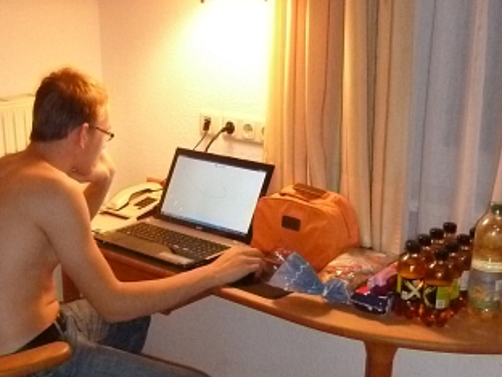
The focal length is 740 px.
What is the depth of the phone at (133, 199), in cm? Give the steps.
Opposite edges: (102, 210), (164, 182)
Real size across the view ≈ 22.9 cm
Apparent size = √((164 - 102)² + (210 - 182)²) = 68 px
Depth = focal length × real size / apparent size = 740 × 22.9 / 68 = 249.2 cm
